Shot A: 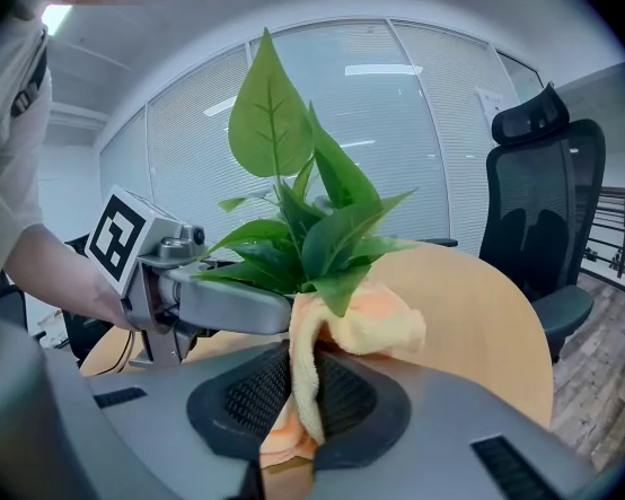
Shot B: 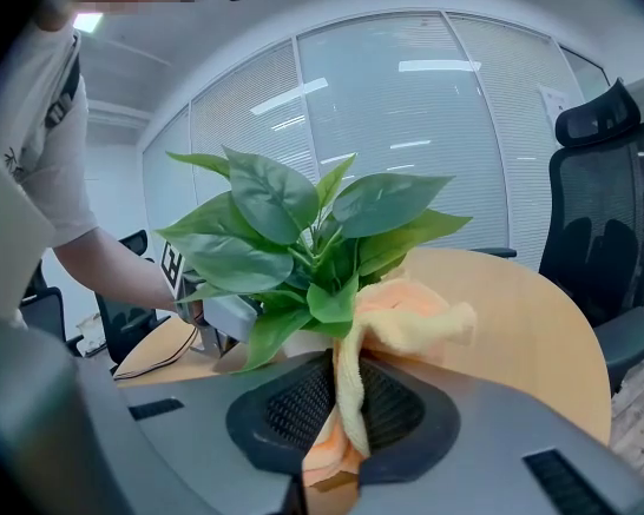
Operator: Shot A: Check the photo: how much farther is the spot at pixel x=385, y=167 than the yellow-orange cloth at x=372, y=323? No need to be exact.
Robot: 34 inches
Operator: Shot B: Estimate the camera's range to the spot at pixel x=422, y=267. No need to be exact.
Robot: 18 inches
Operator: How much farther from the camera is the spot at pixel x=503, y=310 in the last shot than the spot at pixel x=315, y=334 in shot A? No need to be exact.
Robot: 4 inches
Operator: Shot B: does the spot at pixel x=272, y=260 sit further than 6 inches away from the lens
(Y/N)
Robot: N
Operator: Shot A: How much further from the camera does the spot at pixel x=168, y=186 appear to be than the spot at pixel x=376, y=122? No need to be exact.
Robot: 8 inches
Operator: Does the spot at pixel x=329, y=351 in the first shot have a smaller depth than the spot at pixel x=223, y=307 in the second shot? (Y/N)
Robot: Y
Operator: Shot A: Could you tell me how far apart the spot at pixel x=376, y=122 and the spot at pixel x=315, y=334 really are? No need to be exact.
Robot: 49 inches
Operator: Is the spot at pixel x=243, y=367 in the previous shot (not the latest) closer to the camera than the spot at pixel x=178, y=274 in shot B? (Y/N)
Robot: Y
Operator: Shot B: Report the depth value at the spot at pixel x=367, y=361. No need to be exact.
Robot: 3 inches
